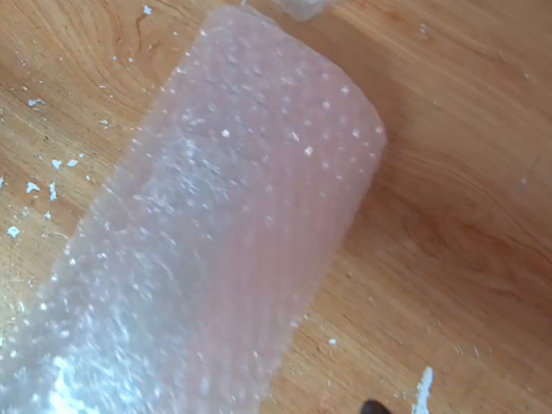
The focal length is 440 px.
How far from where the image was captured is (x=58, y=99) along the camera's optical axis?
0.209m

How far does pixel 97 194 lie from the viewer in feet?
0.695

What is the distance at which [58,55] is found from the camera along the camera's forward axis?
210 mm

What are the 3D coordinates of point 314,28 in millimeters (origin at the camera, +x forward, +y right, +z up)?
(242, 19, 89)

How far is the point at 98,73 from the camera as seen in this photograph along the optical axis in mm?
215

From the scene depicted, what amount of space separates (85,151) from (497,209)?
0.212 meters

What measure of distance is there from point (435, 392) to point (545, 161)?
0.123m

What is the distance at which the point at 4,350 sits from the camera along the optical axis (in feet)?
0.652

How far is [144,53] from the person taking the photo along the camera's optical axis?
0.723 ft

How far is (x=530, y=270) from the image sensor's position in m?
0.261

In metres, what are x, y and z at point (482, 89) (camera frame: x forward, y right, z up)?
(0.260, 0.104, 0.058)

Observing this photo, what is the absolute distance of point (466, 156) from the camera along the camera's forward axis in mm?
256

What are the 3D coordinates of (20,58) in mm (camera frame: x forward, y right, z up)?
(205, -133, 72)

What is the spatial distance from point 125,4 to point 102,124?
0.201ft

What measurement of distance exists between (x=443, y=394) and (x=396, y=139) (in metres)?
0.119

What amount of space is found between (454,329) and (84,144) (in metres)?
0.205

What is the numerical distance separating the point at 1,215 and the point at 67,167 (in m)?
0.040

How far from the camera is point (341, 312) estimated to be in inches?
9.39
